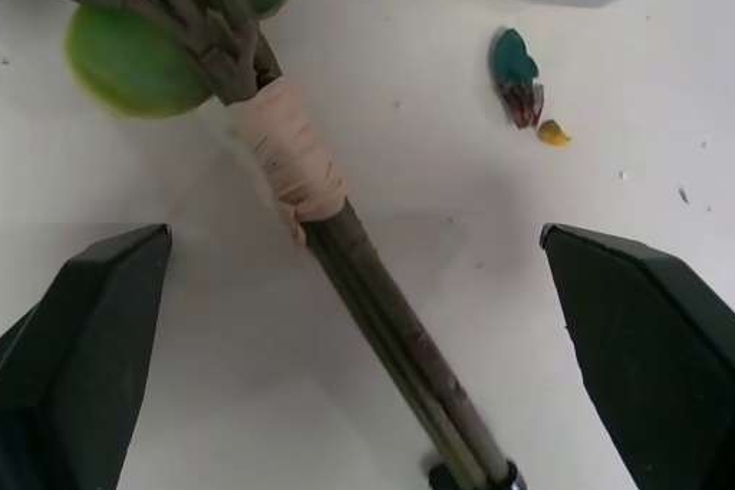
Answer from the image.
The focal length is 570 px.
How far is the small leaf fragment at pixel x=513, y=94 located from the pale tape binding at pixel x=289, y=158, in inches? 2.4 in
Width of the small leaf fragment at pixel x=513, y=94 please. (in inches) 0.4 in
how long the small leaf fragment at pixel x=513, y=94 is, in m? 0.024 m
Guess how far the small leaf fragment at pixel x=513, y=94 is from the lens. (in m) 0.130 m
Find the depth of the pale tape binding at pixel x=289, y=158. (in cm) 10.1 cm
